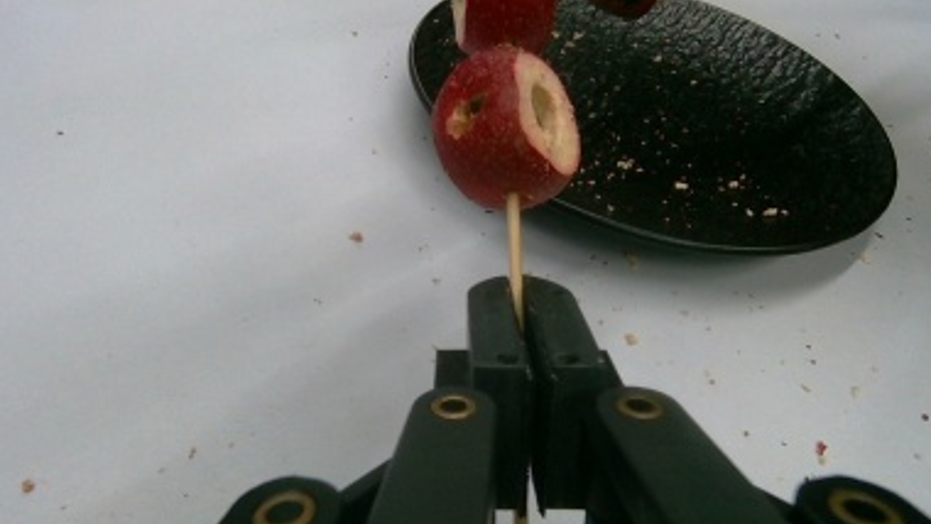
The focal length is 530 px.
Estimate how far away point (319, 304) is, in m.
0.163
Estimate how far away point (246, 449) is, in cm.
13.3
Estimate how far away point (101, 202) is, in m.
0.179
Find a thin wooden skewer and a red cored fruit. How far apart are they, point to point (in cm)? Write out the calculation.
Thin wooden skewer: pixel (513, 197), depth ≈ 9.7 cm
Red cored fruit: pixel (505, 133), depth ≈ 9.0 cm
Difference in the image plane ≈ 1.0 cm
Depth difference = 9.7 − 9.0 = 0.7 cm
Straight-line distance = √(difference in the image plane² + depth difference²) = √(1.0² + 0.7²) = 1.2 cm
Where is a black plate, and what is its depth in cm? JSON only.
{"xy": [741, 162], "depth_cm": 22.2}
